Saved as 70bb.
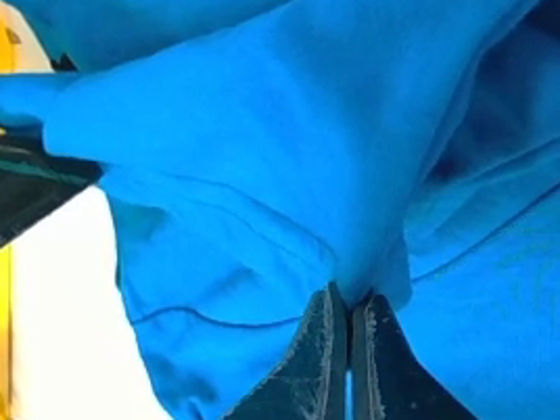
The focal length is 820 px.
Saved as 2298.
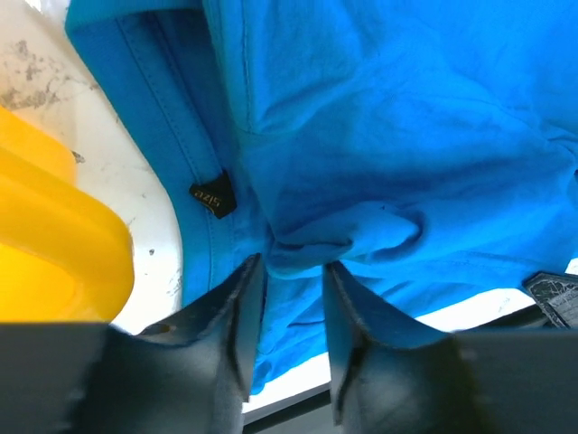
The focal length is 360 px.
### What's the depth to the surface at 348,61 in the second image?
9.9 centimeters

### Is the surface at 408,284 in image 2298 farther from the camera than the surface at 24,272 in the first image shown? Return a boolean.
false

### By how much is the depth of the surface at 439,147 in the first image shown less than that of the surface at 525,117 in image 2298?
2.8 centimeters

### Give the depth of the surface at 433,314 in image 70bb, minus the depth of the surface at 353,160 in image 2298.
4.7 centimeters

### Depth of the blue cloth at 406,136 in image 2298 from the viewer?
14.8 centimeters

